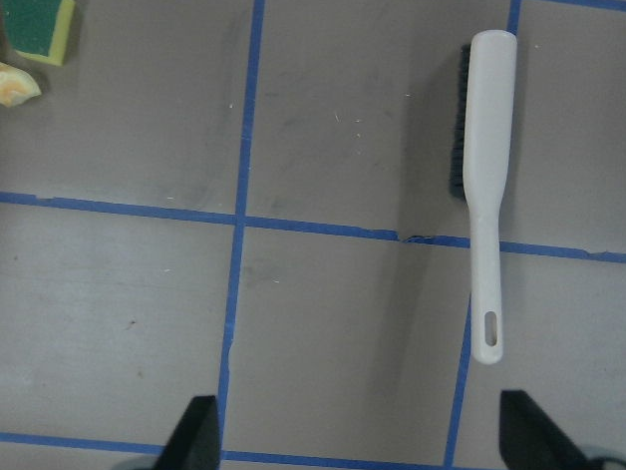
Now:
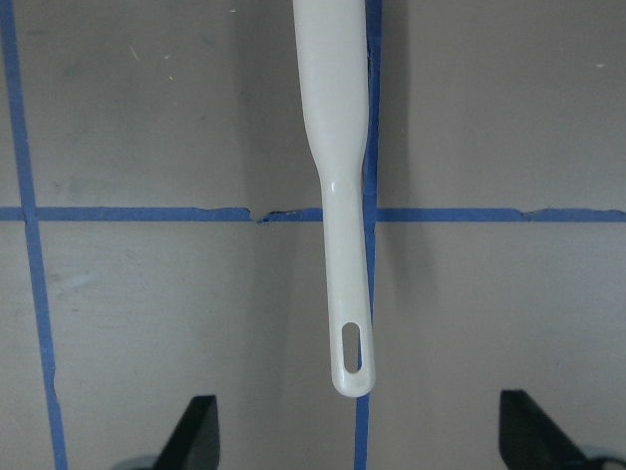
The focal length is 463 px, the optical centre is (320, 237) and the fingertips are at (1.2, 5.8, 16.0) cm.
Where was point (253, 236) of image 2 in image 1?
[398, 252]
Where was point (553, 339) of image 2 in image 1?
[603, 349]
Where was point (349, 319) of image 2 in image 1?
[490, 309]
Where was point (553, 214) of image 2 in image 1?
[609, 256]
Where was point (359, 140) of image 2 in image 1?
[499, 190]
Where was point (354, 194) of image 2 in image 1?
[496, 225]
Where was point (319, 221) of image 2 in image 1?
[447, 245]
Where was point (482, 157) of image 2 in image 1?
[565, 211]
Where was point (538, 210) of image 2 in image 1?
[599, 252]
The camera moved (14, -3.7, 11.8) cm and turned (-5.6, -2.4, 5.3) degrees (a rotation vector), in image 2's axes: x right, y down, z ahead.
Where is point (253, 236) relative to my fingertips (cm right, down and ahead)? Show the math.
In image 1: (398, 252)
Lens distortion: small
Corrected for the turn = (398, 252) rotated by (5.6, 2.4, -5.3) degrees = (417, 198)
Disparity in x = 417 - 253 = 164 px
Pixels from centre = 417 - 320 = 97 px
Depth = (focal length · move right - pixels from centre · move ahead) / disparity = (463 · 14 - 97 · 11.8) / 164 = (6482 - 1144.6) / 164 = 5337.4 / 164 = 32.5 cm
Right of the camera = (x - centre x) · depth / focal length = (253 - 320) · 32.5 / 463 = -4.7 cm
Down from the camera = (y - centre y) · depth / focal length = (236 - 237) · 32.5 / 463 = -0.1 cm
Offset = (right, down, depth) - fingertips = (-4.7, -0.1, 32.5) - (1.2, 5.8, 16.0) = (-5.9, -5.9, 16.5) cm
Between the fingers? no
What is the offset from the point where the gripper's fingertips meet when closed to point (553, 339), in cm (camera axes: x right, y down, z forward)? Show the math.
In image 1: (603, 349)
Lens distortion: small
Corrected for the turn = (603, 349) rotated by (5.6, 2.4, -5.3) degrees = (633, 277)
Disparity in x = 633 - 553 = 80 px
Pixels from centre = 633 - 320 = 313 px
Depth = (focal length · move right - pixels from centre · move ahead) / disparity = (463 · 14 - 313 · 11.8) / 80 = (6482 - 3693.4) / 80 = 2788.6 / 80 = 34.9 cm
Right of the camera = (x - centre x) · depth / focal length = (553 - 320) · 34.9 / 463 = 17.6 cm
Down from the camera = (y - centre y) · depth / focal length = (339 - 237) · 34.9 / 463 = 7.7 cm
Offset = (right, down, depth) - fingertips = (17.6, 7.7, 34.9) - (1.2, 5.8, 16.0) = (16.4, 1.9, 18.9) cm
Between the fingers? no
